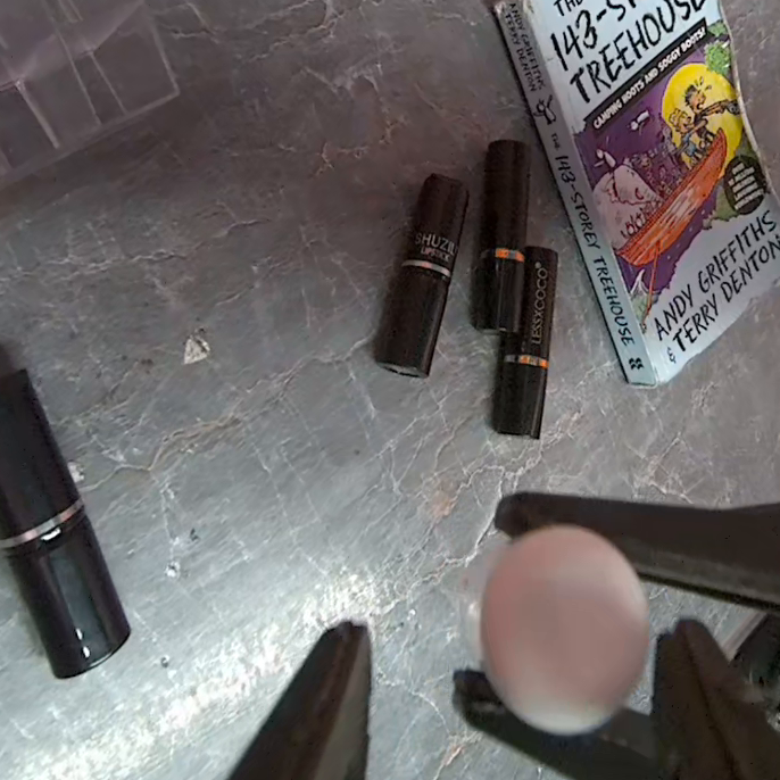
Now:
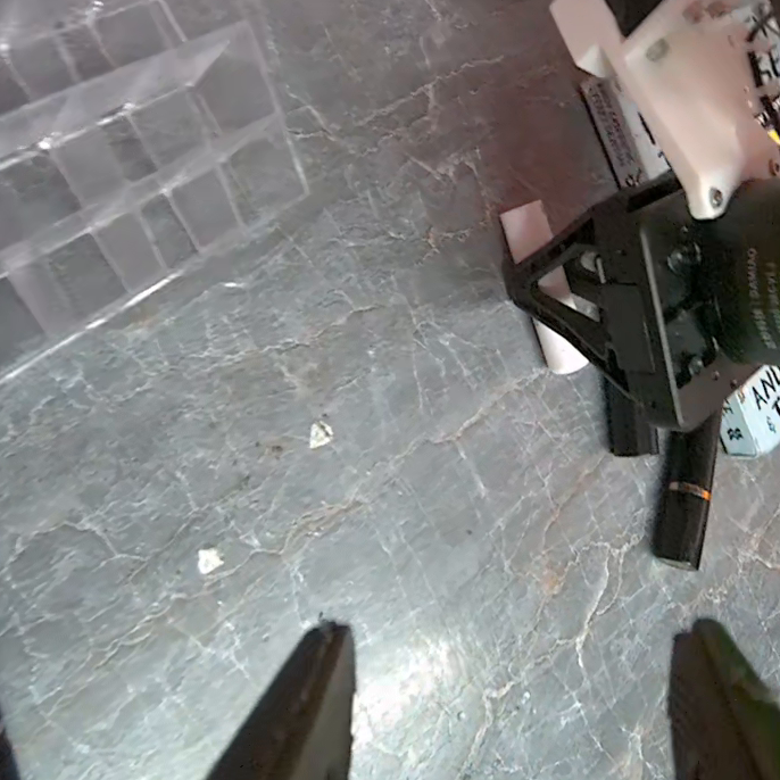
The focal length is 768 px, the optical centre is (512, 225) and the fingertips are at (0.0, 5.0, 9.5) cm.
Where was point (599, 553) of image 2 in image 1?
[493, 476]
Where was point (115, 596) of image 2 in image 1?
out of view
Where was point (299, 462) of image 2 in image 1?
[172, 377]
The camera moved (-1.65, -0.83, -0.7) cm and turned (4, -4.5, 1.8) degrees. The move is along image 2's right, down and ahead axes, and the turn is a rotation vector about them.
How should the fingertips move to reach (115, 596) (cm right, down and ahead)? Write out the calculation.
Match in image 1: out of view, so can't triangulate
Depth ≈ 21.5 cm
Right of the camera ≈ -11.1 cm
Down from the camera ≈ 9.7 cm
Offset = (right, down, depth) − fingertips = (-11.1, 9.7, 21.5) − (0.0, 5.0, 9.5) = (-11.1, 4.7, 12.0) cm
Would the fingertips close on that exact spot? no
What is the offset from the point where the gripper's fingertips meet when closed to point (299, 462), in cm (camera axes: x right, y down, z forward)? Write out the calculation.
Match in image 1: (172, 377)
Lens distortion: small
Corrected for the turn = (172, 377) rotated by (-4, 4.5, -1.8) degrees = (243, 438)
Parallax in x = 243 − 299 = -56 px
Pixels from centre = 243 − 512 = -269 px
Depth = (focal length × move right − pixels from centre × move ahead) / parallax = (768 × (-1.65) − (-269) × (-0.7)) / (-56) = (-1267.2 − 188.3) / (-56) = -1455.5 / (-56) = 26.0 cm
Right of the camera ≈ -7.2 cm
Down from the camera ≈ 7.5 cm
Offset = (right, down, depth) − fingertips = (-7.2, 7.5, 26.0) − (0.0, 5.0, 9.5) = (-7.2, 2.5, 16.5) cm
Would the fingertips close on that exact spot? no
